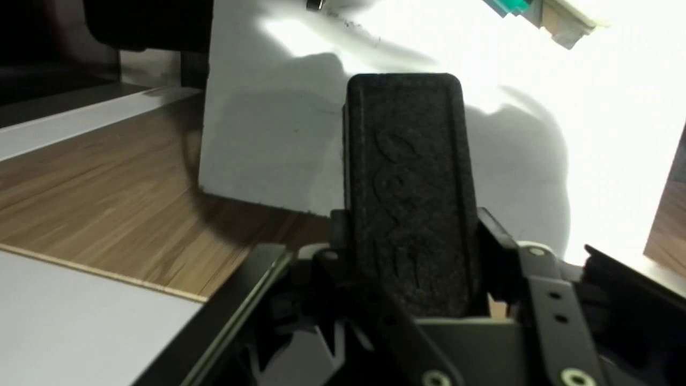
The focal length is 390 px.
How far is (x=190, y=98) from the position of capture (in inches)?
45.41

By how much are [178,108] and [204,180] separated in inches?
34.28

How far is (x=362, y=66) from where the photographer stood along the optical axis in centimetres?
25.5

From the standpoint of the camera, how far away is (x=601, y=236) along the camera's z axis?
243 millimetres

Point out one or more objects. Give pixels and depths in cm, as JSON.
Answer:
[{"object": "long black eraser", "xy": [409, 161], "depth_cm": 15.8}]

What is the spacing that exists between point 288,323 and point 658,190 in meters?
0.237

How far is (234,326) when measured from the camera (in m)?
0.091

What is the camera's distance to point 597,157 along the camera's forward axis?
9.27 inches

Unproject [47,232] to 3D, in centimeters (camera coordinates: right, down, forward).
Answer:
(-36.9, 4.7, 49.1)

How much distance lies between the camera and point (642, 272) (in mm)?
112

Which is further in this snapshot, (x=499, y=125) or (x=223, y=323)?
(x=499, y=125)

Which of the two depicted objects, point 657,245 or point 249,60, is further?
point 657,245

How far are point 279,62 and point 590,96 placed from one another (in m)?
0.194

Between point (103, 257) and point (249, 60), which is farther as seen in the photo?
point (103, 257)

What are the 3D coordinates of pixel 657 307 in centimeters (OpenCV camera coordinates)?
(7.9, 2.9, 10.0)

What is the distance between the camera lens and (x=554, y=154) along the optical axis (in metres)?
0.240

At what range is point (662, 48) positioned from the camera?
0.214 meters

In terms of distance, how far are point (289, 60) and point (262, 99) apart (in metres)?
0.033
